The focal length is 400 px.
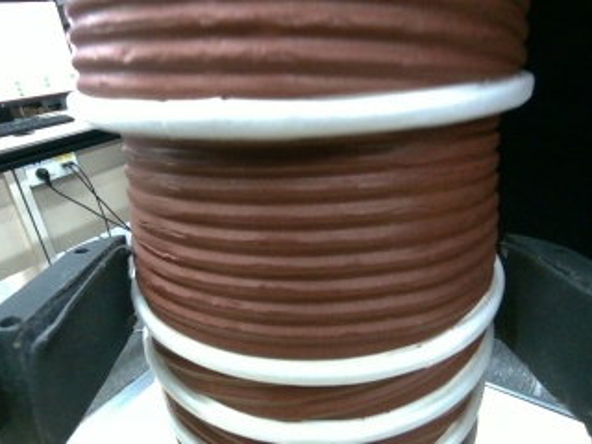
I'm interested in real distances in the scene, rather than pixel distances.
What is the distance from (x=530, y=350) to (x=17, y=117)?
190.6 cm

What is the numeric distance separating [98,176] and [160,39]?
1.59 m

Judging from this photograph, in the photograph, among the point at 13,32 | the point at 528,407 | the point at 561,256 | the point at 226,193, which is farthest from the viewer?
the point at 13,32

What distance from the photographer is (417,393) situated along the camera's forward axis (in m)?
0.06

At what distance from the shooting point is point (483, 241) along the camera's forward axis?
6.7cm

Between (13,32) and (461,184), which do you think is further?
(13,32)

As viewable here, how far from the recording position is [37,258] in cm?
136.6

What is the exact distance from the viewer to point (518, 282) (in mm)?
83

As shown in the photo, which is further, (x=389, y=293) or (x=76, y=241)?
(x=76, y=241)

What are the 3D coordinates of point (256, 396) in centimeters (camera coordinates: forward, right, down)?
(6.2, -0.6, 2.7)

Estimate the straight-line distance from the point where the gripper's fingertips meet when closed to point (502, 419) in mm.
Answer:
332

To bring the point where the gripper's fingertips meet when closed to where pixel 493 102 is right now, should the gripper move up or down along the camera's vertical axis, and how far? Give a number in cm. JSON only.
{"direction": "up", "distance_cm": 2.4}

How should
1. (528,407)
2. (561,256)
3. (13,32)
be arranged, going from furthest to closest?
(13,32)
(528,407)
(561,256)

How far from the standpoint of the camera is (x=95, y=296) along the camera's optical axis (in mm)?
73

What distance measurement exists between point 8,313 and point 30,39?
1863 millimetres

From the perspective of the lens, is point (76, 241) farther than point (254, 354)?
Yes

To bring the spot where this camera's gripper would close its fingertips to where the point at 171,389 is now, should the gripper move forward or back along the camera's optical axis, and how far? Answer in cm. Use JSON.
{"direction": "back", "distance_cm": 4.3}

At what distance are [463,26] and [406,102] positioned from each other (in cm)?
1.2

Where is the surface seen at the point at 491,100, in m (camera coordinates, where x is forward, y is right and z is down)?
(0.055, 0.026, -0.016)

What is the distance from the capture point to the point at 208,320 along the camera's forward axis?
0.198 ft

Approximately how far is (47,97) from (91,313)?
1858 mm

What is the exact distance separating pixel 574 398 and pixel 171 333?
72 mm

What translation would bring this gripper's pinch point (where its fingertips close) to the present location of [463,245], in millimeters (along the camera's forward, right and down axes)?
(-52, 21, -4)

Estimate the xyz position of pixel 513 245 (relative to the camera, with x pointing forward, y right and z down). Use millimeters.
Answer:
(85, 45, 5)

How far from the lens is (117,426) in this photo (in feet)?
1.22

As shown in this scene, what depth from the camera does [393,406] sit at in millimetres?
63

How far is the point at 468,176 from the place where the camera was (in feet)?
0.20
